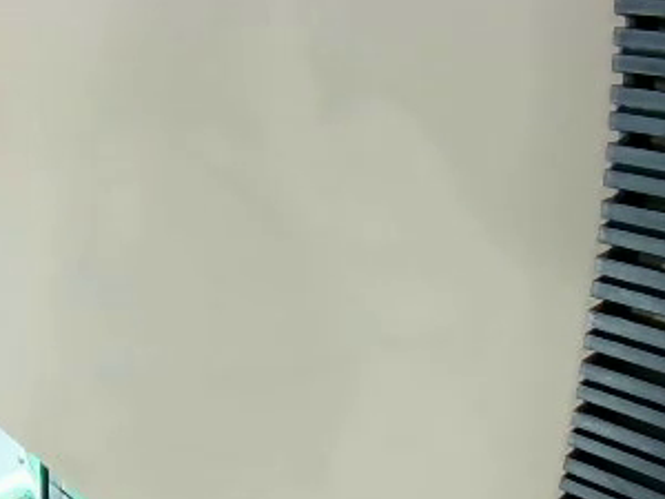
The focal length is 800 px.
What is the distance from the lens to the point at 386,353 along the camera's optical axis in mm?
311

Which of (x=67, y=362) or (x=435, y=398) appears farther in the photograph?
(x=67, y=362)

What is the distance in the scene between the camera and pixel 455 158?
0.27m

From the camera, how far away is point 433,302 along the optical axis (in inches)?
11.47

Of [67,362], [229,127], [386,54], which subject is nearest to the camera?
[386,54]

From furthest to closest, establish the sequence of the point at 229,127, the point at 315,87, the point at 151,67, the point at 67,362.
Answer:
the point at 67,362 > the point at 151,67 > the point at 229,127 > the point at 315,87

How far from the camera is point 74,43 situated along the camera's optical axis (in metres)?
0.43

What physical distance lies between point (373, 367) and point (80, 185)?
0.763 ft

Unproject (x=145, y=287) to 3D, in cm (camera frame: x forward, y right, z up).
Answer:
(42.3, -10.2, -2.0)

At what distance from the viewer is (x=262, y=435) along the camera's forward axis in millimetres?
374

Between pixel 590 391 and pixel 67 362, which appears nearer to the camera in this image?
pixel 590 391

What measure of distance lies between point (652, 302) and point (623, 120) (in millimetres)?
50

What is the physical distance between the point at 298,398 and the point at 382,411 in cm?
4.9

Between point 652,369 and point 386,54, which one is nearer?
point 652,369

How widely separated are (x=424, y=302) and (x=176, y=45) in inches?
6.99

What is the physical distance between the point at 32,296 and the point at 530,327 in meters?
0.39

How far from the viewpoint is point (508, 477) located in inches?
10.95

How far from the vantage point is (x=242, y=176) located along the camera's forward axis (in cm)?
35.2

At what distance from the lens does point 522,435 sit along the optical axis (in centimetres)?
27.2

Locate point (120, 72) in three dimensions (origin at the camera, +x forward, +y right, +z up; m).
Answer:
(0.405, -0.111, 0.096)

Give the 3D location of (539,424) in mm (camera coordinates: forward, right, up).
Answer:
(266, 73, -60)

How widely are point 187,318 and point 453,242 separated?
0.562ft

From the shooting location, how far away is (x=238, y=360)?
0.38m
